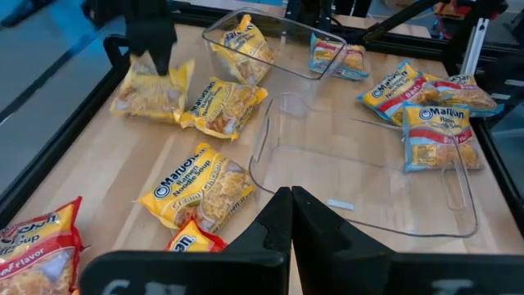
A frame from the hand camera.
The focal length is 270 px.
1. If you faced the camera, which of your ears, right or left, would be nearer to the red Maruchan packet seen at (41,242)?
Right.
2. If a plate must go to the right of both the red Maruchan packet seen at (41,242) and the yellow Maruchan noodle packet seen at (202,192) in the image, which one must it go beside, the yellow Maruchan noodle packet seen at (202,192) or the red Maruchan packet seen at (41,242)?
The yellow Maruchan noodle packet.
